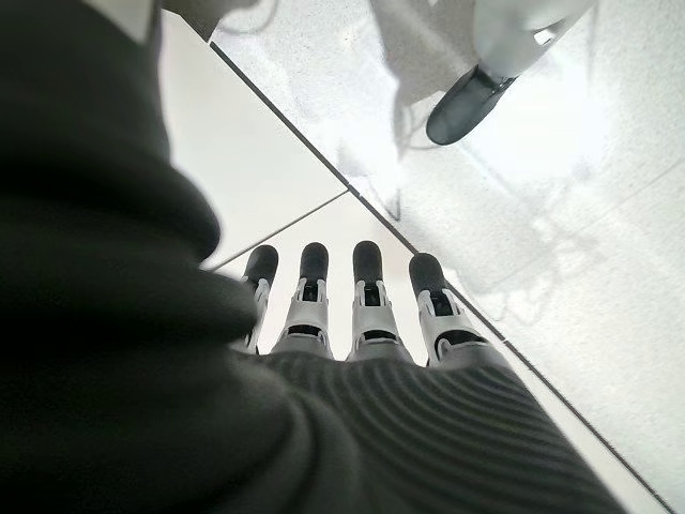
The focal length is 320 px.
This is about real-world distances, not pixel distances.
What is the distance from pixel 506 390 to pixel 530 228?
549 mm

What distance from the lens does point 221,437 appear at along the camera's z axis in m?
0.050

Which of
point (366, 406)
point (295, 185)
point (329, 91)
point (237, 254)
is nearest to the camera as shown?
point (366, 406)

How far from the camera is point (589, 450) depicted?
1.556 feet

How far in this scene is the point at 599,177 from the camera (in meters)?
0.460

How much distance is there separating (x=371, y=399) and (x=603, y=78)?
585mm

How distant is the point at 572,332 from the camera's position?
532 mm

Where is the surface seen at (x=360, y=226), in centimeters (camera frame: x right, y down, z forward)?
(6.4, -4.8, 46.5)

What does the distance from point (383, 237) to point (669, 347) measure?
481 mm

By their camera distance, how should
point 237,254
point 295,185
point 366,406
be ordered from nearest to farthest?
point 366,406 < point 237,254 < point 295,185

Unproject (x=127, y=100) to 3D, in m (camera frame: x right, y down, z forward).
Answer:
(-0.042, -0.035, 0.070)

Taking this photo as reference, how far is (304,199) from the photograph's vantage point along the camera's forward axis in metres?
0.420

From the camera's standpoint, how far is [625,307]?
19.53 inches

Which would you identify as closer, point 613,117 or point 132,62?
point 132,62

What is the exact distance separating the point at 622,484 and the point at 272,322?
61.8 centimetres

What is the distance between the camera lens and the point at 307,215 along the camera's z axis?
0.404 m

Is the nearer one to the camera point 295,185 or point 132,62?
point 132,62

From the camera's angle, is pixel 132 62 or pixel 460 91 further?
pixel 460 91

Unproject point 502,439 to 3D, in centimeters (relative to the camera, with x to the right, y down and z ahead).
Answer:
(3.3, 3.2, 5.6)

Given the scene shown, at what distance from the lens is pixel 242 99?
499 millimetres

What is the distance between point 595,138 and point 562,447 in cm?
56.4

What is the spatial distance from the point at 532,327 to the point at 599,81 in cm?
38.0

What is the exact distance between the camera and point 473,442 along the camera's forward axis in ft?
0.182
